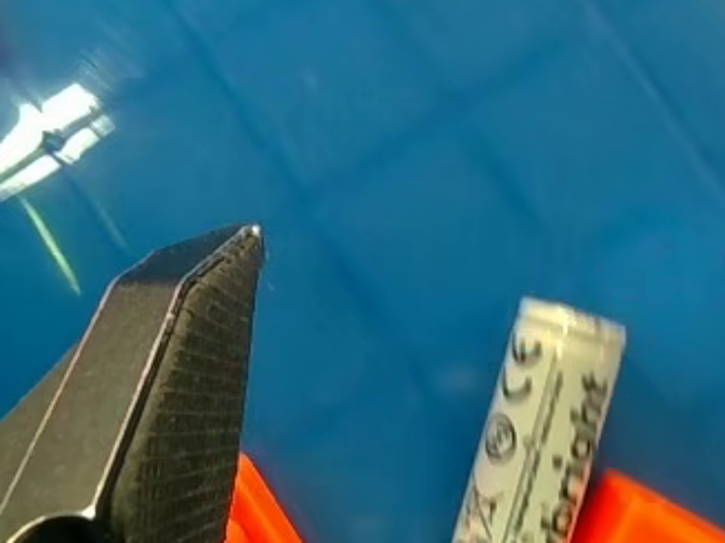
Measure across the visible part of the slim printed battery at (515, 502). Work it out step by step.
Real span ~ 1.4 cm
Opposite edges: (467, 489), (574, 519)
Span in pixels = sqrt((574 - 467)**2 + (519 - 489)**2) = 111 px
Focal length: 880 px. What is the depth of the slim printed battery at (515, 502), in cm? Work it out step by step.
Distance = focal length * real span / span in pixels = 880 * 1.4 / 111 = 11.1 cm
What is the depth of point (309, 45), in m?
0.13
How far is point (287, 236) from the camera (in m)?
0.13
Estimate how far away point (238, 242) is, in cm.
9.5
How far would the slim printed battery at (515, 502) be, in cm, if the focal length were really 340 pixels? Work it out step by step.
Distance = focal length * real span / span in pixels = 340 * 1.4 / 111 = 4.3 cm
